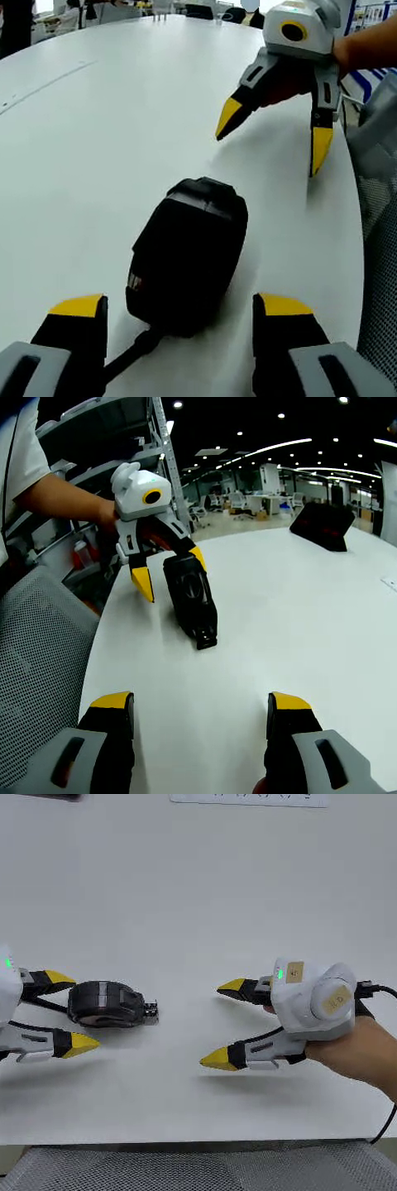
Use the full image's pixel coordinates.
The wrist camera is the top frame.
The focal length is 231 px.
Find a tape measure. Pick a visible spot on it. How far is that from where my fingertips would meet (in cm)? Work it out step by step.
Where the fingertips would meet: pixel (194, 299), depth ≈ 11.6 cm
Tape measure: pixel (186, 251), depth ≈ 9.3 cm
Forward = object depth - fingertip depth = 9.3 - 11.6 = -2.3 cm
Right of the fingertips ≈ -0.4 cm
Down from the fingertips ≈ -3.4 cm
Straight-line distance = sqrt(forward^2 + right^2 + down^2) = sqrt((-2.3)^2 + (-0.4)^2 + (-3.4)^2) = 4.1 cm
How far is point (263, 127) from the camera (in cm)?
32.8
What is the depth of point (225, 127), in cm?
25.0
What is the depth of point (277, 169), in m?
0.26
